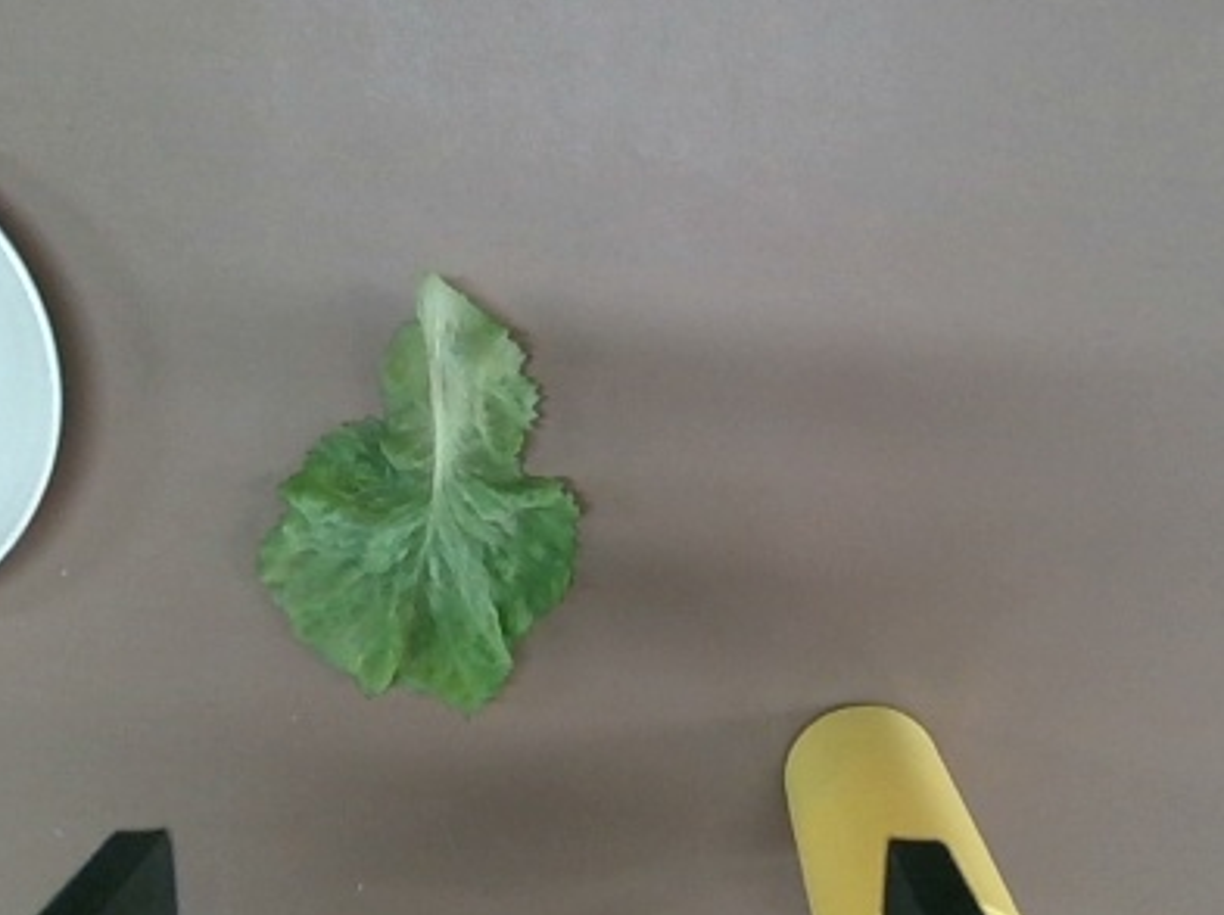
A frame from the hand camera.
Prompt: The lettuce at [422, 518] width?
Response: About 11.4 centimeters

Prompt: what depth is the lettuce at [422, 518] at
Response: About 46.6 centimeters

